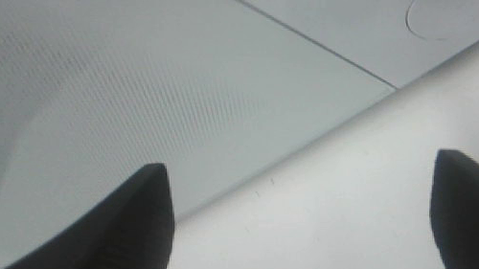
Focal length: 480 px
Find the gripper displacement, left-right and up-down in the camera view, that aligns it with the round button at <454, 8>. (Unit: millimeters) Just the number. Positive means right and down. (64, -28)
